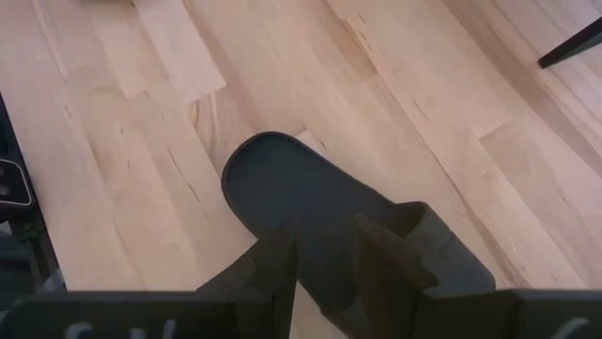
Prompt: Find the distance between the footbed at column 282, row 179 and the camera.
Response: Around 249mm.

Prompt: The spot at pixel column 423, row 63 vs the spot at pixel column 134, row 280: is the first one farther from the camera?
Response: Yes.

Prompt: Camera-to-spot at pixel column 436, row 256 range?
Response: Around 198mm.

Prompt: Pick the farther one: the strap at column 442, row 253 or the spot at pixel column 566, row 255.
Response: The spot at pixel column 566, row 255.

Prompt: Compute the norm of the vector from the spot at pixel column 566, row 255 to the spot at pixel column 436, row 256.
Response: Around 159mm.

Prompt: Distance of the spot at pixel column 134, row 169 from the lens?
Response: Around 280mm.

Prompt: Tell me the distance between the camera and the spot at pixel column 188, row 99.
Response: Around 298mm.

